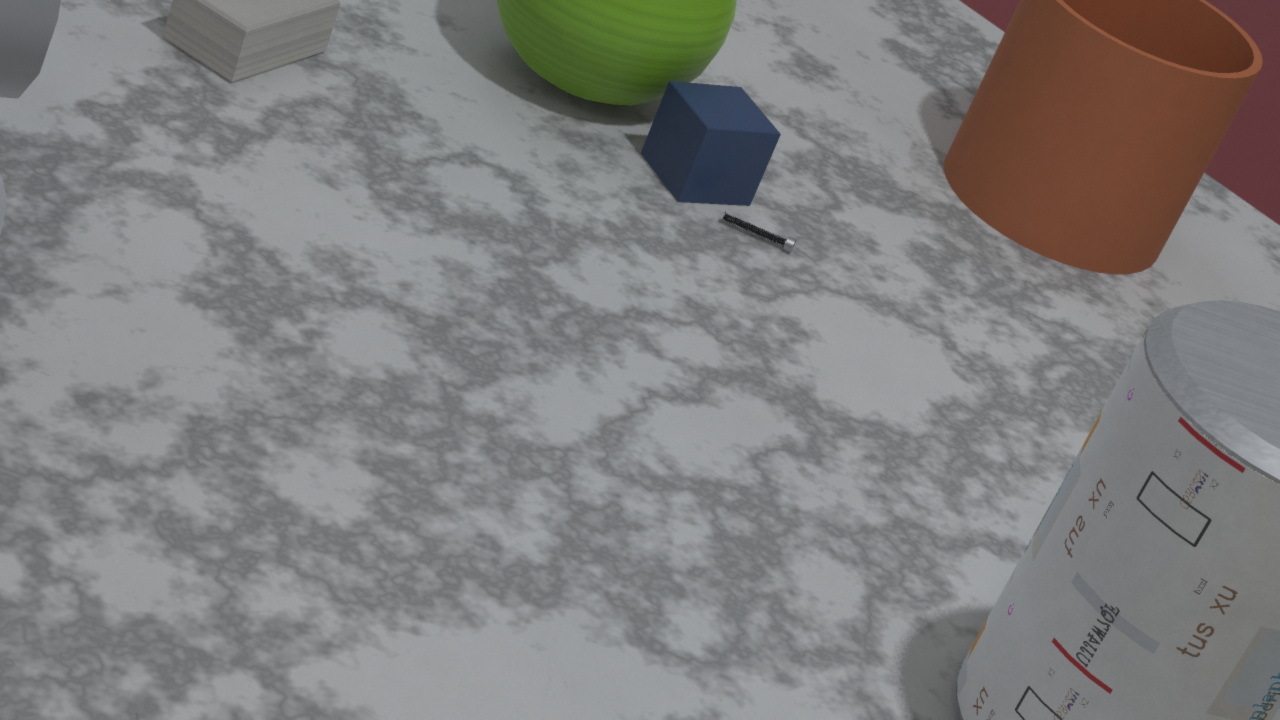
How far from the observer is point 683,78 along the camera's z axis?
0.741 meters

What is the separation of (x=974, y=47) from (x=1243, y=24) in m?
2.435

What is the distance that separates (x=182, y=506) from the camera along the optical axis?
525 millimetres

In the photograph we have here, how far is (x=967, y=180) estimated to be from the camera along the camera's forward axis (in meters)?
0.791

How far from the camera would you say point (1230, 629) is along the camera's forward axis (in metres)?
0.498

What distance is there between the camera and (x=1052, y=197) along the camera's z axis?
0.771 meters

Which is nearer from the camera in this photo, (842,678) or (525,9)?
(842,678)

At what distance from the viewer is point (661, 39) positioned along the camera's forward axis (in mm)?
722

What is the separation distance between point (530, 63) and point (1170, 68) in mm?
200

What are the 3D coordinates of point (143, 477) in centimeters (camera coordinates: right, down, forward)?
(-11.0, 2.6, 52.9)

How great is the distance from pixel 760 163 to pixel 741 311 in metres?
0.066

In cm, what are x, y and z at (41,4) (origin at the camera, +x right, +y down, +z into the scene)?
(-12.3, -7.3, 48.8)

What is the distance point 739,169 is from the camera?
2.381ft

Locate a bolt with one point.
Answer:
(761, 232)

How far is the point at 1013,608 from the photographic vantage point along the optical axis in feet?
1.769

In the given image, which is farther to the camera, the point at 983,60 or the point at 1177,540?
the point at 983,60

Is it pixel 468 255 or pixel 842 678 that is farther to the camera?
pixel 468 255

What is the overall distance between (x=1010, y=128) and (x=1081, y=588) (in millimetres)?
288
